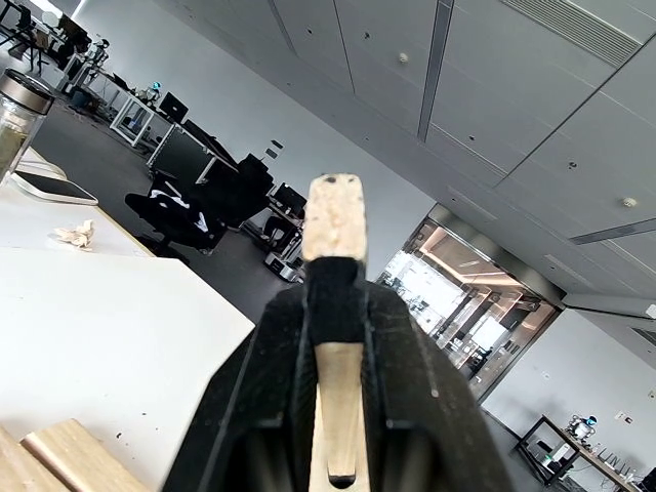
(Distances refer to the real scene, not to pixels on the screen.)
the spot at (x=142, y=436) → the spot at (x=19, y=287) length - 242 millimeters
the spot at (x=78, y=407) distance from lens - 296 millimeters
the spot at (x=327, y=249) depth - 70 millimeters
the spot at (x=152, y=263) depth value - 630 millimeters
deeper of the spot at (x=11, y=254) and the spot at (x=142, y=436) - the spot at (x=11, y=254)
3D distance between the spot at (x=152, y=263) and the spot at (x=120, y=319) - 220 millimeters
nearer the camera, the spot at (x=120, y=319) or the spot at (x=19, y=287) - the spot at (x=19, y=287)
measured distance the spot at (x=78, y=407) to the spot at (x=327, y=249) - 360 millimeters
